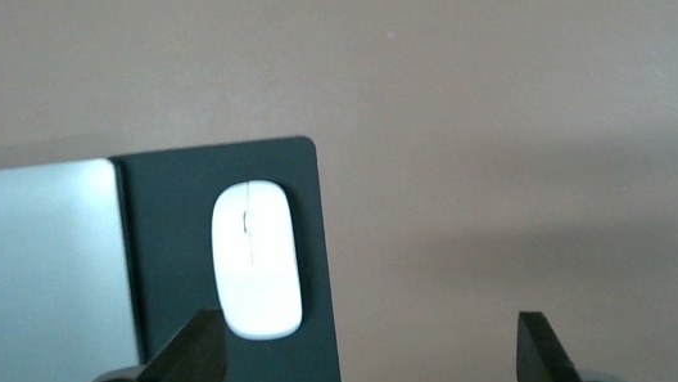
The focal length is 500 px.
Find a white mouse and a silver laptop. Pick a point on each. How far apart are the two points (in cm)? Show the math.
White mouse: at (253, 241), depth ~ 35.6 cm
Silver laptop: at (59, 305), depth ~ 36.1 cm
Gap across the image ~ 15.2 cm
Depth gap = 36.1 - 35.6 = 0.5 cm
Total distance = sqrt(gap across the image**2 + depth gap**2) = sqrt(15.2**2 + 0.5**2) = 15.2 cm
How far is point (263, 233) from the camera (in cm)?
35.6
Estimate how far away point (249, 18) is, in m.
0.364
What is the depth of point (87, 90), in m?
0.367
